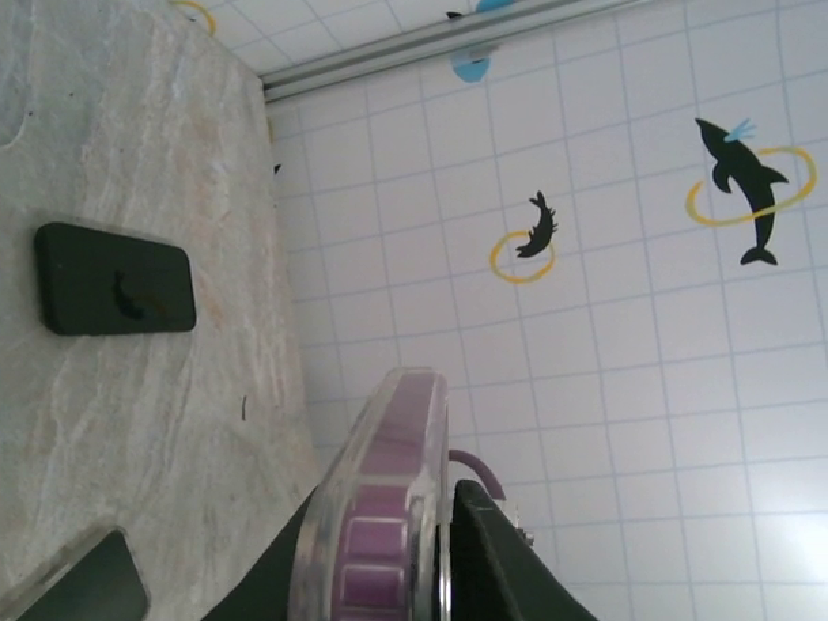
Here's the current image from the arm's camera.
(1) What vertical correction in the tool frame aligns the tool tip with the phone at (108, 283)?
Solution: 73 mm down
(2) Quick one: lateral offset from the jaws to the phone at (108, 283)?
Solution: 205 mm left
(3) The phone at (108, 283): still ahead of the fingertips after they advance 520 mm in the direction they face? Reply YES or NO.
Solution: NO
